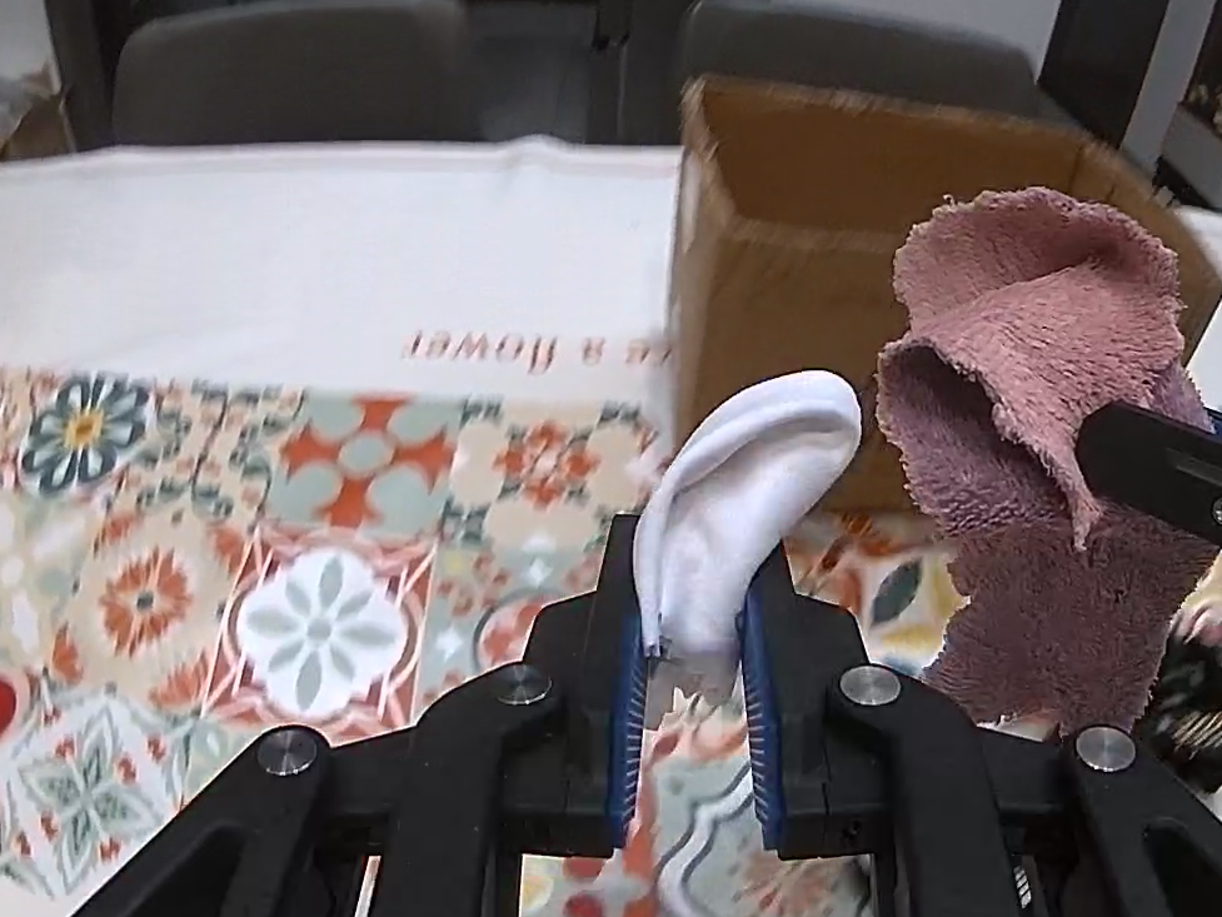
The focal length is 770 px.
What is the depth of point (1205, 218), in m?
0.686
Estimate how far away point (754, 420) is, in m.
0.107
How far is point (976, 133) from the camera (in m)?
0.382
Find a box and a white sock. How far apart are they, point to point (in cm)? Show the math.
Box: pixel (766, 297), depth ≈ 26.9 cm
White sock: pixel (741, 509), depth ≈ 10.0 cm
Difference across the image ≈ 4.3 cm
Depth difference = 26.9 - 10.0 = 16.9 cm
Total distance = √(difference across the image² + depth difference²) = √(4.3² + 16.9²) = 17.4 cm
